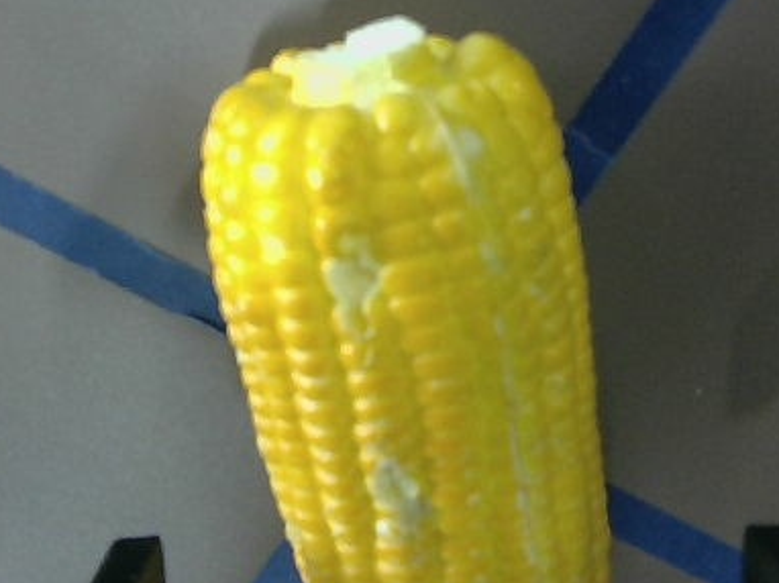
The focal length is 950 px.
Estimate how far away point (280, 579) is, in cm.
19.3
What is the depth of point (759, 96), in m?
0.15
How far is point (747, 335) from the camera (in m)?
0.17
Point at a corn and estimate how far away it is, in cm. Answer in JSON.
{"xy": [396, 255], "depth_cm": 11.4}
